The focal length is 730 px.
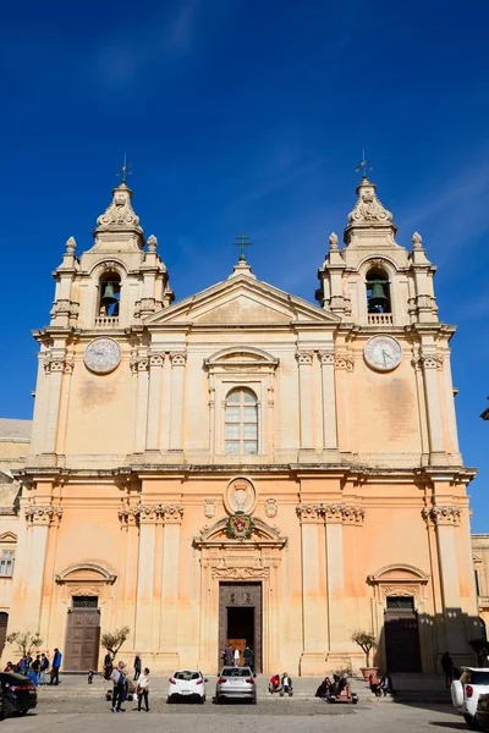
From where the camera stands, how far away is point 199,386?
31594mm

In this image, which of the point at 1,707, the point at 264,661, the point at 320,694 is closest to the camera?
the point at 1,707

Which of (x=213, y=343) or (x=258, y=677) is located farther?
(x=213, y=343)

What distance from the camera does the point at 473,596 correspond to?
28484mm

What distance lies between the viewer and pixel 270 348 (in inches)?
1265

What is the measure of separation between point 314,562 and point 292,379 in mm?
7781

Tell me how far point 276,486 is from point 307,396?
160 inches

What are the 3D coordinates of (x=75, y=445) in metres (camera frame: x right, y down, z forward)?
(-7.30, 3.40, 31.48)

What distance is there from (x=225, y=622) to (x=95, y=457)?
874 centimetres

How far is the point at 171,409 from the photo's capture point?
3089 cm

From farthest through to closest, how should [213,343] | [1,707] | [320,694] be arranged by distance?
[213,343] > [320,694] > [1,707]

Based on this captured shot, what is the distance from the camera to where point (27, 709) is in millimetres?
19281

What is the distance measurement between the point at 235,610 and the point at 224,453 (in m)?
6.23

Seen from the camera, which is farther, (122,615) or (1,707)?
(122,615)

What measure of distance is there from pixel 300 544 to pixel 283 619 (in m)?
2.91

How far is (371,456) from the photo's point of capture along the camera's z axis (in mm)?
30875

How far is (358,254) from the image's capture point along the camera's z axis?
34.8 meters

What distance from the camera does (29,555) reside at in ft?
96.4

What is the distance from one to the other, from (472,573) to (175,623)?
11.7 meters

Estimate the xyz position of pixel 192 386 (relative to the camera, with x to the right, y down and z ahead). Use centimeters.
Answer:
(-225, 87, 3159)

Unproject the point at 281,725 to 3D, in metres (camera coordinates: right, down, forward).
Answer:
(0.87, 8.39, 17.09)

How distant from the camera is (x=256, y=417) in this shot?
31.3 metres
